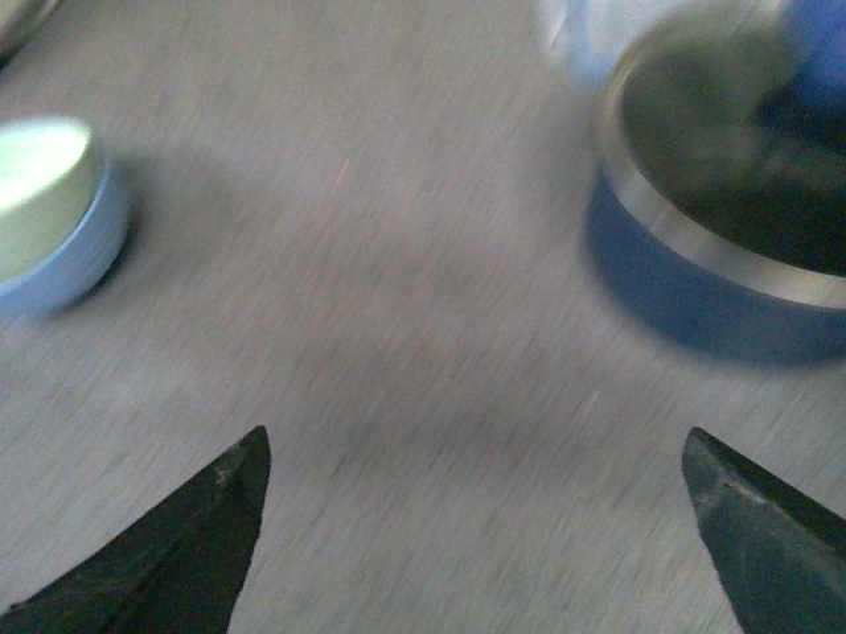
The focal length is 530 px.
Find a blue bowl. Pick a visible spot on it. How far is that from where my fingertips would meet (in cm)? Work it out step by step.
Where the fingertips would meet: pixel (464, 441), depth ~ 10.0 cm
Blue bowl: pixel (48, 287), depth ~ 29.1 cm
Forward = object depth - fingertip depth = 29.1 - 10.0 = 19.1 cm
Right of the fingertips ~ -21.7 cm
Down from the fingertips ~ -4.3 cm
Total distance = sqrt(forward**2 + right**2 + down**2) = sqrt(19.1**2 + (-21.7)**2 + (-4.3)**2) = 29.2 cm
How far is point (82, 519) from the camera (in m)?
0.270
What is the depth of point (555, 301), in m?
0.306
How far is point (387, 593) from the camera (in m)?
0.239
